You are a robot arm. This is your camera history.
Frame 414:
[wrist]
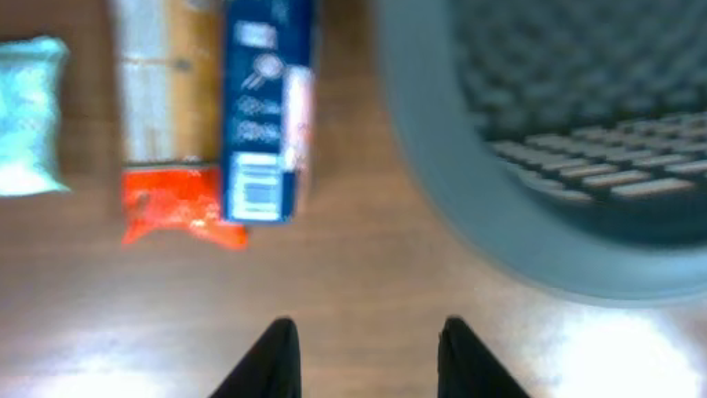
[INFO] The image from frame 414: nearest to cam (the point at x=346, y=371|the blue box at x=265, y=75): the blue box at x=265, y=75
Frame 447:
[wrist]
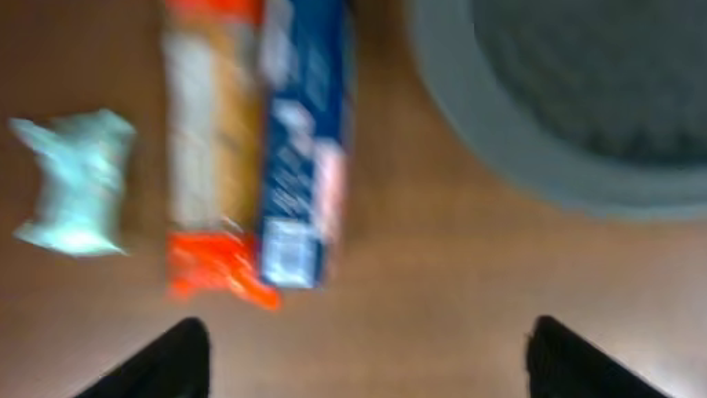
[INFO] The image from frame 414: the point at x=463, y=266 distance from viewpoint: 39 cm
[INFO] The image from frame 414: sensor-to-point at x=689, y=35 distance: 34 cm
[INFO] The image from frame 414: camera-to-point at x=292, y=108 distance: 31 cm
